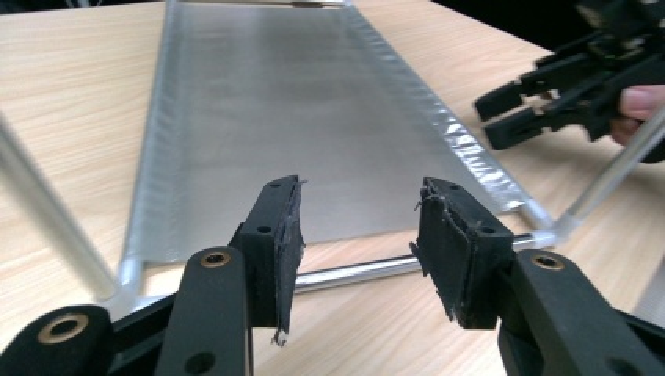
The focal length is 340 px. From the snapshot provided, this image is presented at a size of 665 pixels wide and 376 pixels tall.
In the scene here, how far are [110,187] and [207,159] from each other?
6.6 centimetres

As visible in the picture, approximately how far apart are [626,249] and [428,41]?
361mm

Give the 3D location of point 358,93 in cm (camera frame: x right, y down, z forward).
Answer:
(2.7, -9.9, 35.5)

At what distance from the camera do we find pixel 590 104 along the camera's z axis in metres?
0.228

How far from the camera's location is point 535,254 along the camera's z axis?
0.236ft

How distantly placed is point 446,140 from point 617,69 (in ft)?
0.420

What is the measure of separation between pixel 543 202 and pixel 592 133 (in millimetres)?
60

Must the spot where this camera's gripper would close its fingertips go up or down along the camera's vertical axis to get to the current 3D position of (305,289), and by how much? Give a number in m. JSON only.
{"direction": "down", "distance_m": 0.049}

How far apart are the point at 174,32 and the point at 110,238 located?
0.315 m

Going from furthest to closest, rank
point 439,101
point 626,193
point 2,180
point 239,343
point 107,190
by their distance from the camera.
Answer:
point 439,101 > point 626,193 > point 107,190 > point 2,180 > point 239,343

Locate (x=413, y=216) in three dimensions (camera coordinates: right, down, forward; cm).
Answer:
(5.7, 2.0, 24.0)

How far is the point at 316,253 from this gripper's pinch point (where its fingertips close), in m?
0.104

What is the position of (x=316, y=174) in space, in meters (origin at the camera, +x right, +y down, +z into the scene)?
(-0.013, -0.010, 0.260)

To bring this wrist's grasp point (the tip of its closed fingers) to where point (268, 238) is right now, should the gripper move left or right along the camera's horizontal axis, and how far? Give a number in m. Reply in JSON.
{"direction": "left", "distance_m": 0.023}

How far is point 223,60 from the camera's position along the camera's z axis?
1.226ft

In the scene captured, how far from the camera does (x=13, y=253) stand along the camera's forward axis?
0.188 metres

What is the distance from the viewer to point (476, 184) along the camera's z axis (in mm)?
274

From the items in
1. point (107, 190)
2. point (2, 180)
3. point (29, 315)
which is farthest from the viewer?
point (107, 190)

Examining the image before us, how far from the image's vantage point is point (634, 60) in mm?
229

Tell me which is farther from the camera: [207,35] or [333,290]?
[207,35]

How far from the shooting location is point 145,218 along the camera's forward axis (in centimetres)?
21.4

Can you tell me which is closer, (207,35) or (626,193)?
(626,193)

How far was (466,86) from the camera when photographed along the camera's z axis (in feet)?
1.302

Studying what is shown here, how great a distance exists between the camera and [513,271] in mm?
71

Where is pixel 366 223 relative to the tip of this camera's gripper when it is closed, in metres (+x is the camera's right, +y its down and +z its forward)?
(0.013, 0.016, 0.118)

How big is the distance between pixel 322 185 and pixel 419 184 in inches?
3.02
